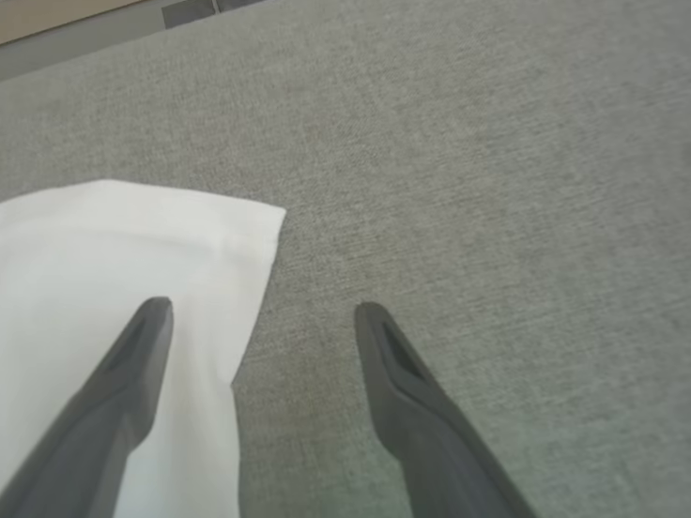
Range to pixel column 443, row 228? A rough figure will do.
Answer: About 0.15 m.
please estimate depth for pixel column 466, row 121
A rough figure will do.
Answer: About 0.16 m.
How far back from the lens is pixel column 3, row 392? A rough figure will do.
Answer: About 0.12 m.
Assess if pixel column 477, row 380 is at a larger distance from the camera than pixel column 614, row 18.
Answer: No.
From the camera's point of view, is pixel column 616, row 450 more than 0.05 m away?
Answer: Yes.
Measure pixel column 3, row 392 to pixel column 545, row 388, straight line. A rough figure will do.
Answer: About 0.15 m.
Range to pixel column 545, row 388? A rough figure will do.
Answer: About 0.13 m.
